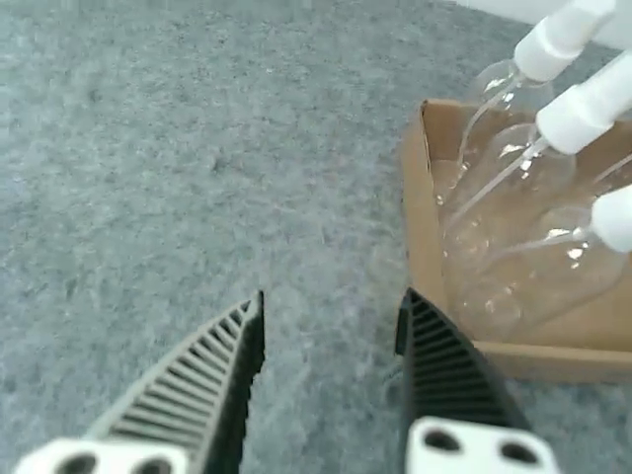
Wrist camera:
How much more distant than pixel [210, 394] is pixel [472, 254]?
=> Roughly 190 mm.
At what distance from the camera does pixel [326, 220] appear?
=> Roughly 283 mm.
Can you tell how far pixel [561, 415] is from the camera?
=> Roughly 241 mm.
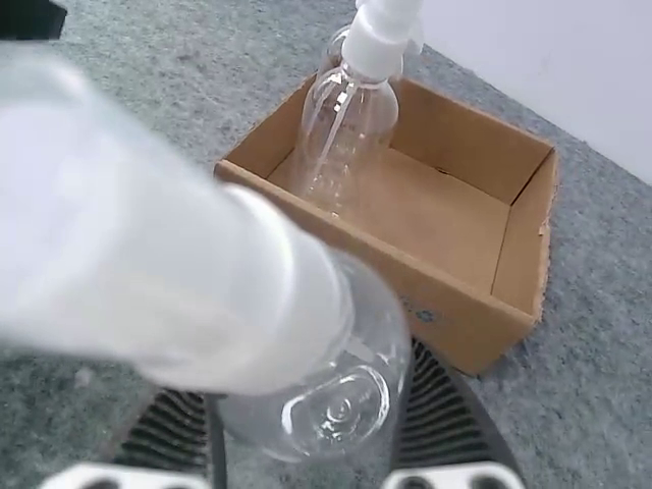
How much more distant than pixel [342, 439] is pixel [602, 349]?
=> Roughly 161 mm.
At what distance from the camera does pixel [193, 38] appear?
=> Roughly 374 mm.
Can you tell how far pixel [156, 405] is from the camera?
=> Roughly 92 mm.
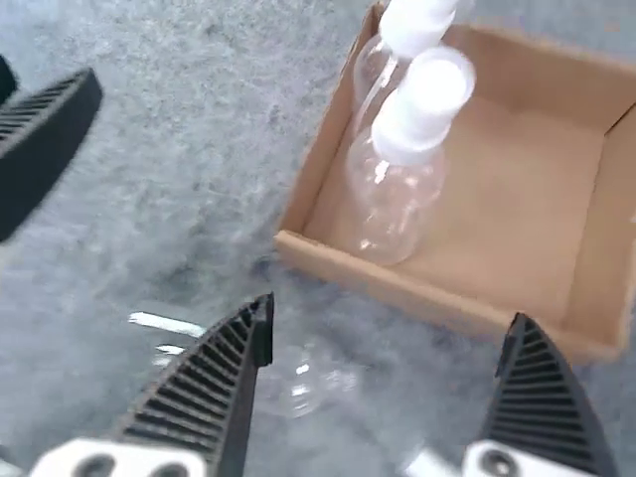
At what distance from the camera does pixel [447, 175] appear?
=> Roughly 278 mm.
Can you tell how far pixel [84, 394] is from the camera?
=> Roughly 240 mm.
